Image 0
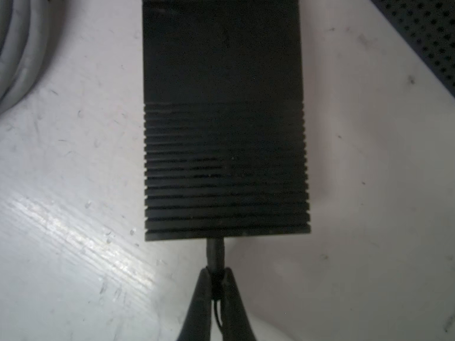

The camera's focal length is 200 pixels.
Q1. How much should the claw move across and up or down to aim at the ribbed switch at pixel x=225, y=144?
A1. Just 0.5 cm right and 5.7 cm up.

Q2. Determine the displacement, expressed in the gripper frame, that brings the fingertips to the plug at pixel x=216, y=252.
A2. I'd say 0.1 cm right, 1.7 cm up and 0.1 cm back.

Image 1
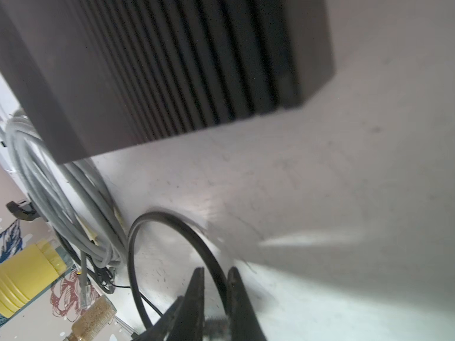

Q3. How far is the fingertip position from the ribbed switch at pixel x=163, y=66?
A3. That's about 8.8 cm.

